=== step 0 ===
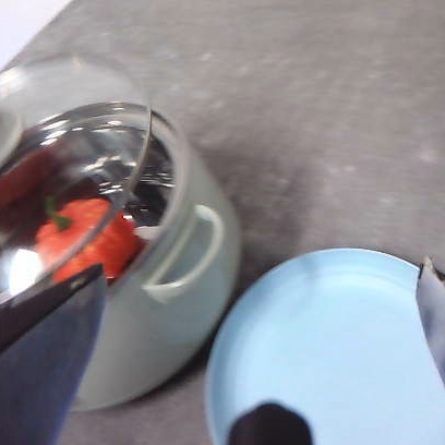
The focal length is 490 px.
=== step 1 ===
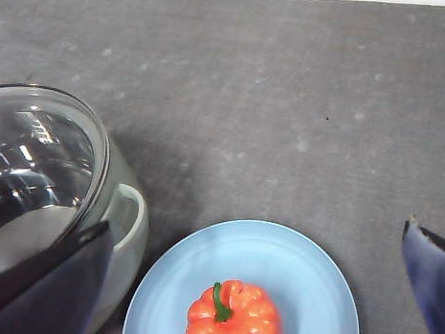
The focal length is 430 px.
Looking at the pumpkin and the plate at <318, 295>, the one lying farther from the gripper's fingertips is the plate.
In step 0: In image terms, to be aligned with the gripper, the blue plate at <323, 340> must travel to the left.
